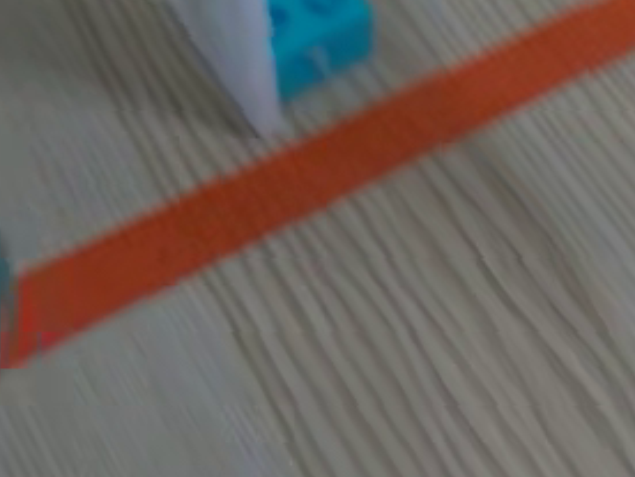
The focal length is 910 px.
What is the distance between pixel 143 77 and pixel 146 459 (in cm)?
9.7

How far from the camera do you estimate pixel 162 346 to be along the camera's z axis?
0.210m

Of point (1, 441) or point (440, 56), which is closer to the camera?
point (1, 441)

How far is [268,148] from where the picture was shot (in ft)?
0.748

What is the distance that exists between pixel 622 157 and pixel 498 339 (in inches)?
2.29

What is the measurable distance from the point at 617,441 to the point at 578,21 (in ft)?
0.369

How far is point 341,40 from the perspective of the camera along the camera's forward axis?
8.94 inches

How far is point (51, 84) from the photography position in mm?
240

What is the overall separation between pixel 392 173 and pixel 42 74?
94 mm

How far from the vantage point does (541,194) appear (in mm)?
217

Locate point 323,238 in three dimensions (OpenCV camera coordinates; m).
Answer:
(0.002, 0.000, 0.217)

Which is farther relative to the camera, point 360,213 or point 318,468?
point 360,213

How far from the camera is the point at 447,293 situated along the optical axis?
8.23 inches

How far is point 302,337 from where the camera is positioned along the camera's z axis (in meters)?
0.208

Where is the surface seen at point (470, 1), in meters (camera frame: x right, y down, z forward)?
(0.042, -0.065, 0.241)

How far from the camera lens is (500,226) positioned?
0.704 feet

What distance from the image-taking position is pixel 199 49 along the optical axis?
0.240 metres

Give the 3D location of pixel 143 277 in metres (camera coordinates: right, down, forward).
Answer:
(-0.039, 0.009, 0.217)

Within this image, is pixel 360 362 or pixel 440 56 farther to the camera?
pixel 440 56

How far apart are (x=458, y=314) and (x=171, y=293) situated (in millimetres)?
66

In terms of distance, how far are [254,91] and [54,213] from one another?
0.183 ft
